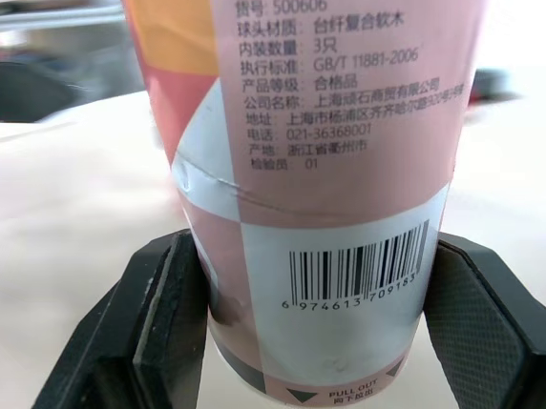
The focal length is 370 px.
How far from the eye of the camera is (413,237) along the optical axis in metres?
0.065

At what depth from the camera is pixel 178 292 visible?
0.219ft

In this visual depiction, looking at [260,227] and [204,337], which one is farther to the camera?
[204,337]

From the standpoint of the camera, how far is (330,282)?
0.064 meters

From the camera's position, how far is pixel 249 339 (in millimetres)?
76

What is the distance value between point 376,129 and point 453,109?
0.051 ft

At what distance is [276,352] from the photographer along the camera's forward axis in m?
0.075

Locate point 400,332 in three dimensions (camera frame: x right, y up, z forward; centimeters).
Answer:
(2.7, -2.7, 7.8)

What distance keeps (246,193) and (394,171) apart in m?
0.023

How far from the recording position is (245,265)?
0.215 feet

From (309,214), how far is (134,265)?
0.035 metres

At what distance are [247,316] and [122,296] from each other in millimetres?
23

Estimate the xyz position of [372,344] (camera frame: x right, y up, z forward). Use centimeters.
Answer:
(2.0, -2.8, 7.4)

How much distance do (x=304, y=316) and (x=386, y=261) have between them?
0.058 feet

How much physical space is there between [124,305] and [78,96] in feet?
0.468

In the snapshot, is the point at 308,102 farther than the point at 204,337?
No

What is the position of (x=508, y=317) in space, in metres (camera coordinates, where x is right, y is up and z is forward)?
(0.038, -0.019, 0.060)

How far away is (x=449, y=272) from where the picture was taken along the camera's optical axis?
7.7cm

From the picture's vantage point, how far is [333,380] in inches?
3.04

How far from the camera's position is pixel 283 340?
72 mm

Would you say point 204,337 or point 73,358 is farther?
point 204,337
